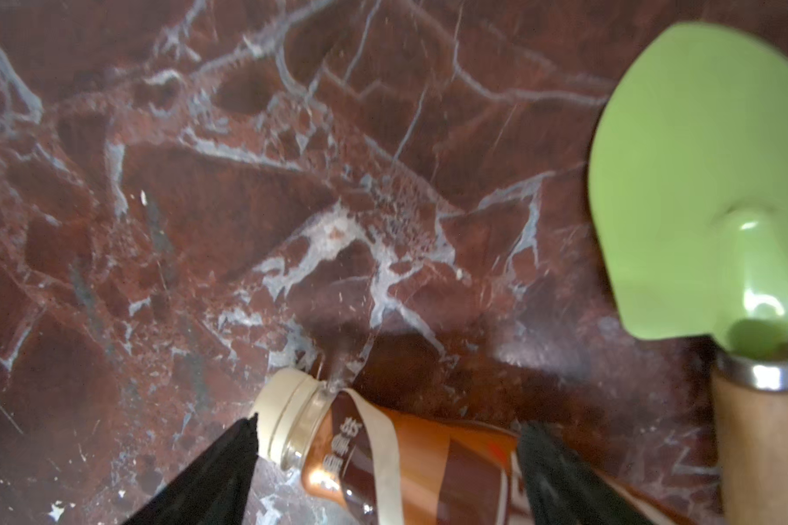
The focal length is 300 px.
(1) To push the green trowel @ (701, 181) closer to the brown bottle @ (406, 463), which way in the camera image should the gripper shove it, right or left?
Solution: Left
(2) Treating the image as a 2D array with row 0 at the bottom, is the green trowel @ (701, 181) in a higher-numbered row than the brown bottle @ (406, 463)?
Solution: Yes
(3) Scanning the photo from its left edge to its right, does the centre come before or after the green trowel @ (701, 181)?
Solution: Before
